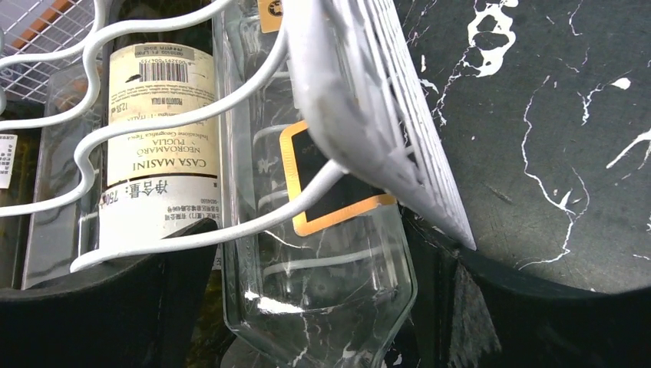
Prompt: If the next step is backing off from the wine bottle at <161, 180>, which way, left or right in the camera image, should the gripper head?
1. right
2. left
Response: 1.

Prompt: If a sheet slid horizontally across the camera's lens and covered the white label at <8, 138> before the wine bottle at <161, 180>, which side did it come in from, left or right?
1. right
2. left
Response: 2.

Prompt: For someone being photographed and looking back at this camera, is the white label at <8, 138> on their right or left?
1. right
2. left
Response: 1.

